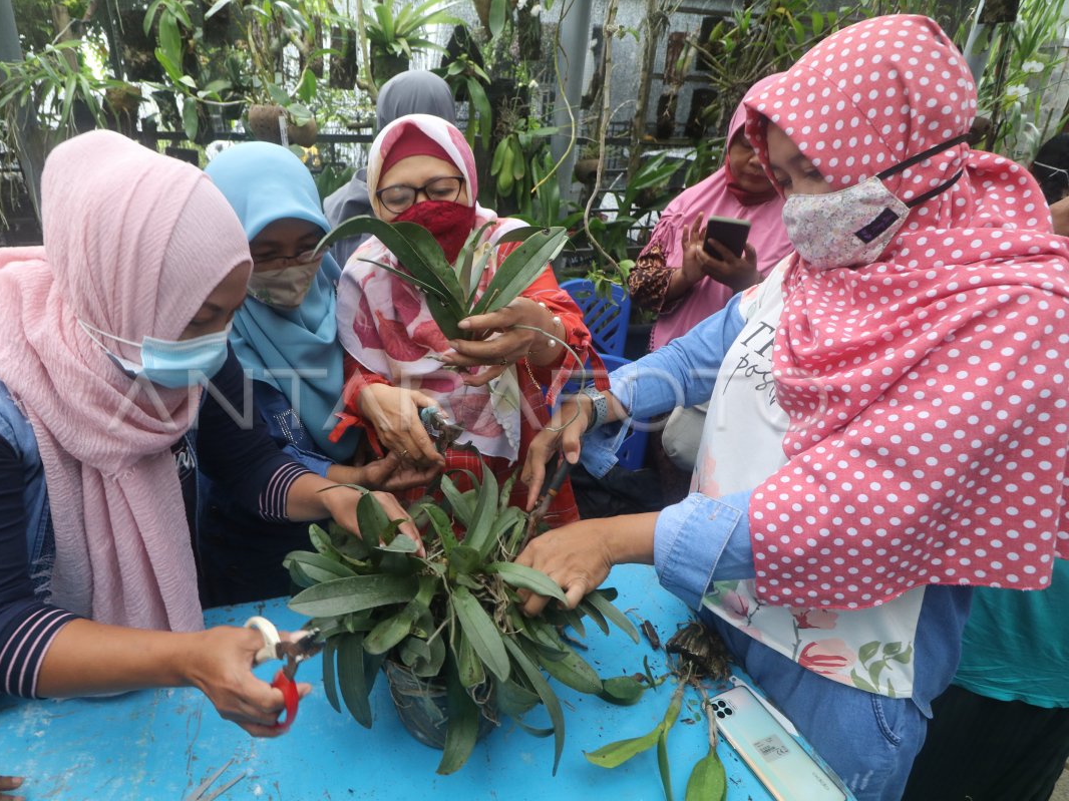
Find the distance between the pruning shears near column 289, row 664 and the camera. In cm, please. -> around 63.8 centimetres
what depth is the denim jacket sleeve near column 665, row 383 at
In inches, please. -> around 40.5 inches
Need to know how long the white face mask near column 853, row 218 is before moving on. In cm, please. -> around 22.2 centimetres
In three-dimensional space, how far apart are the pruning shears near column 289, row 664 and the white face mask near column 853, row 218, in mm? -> around 729 millimetres
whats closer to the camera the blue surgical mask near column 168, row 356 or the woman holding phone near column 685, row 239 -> the blue surgical mask
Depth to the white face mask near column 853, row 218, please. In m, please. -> around 0.768 metres
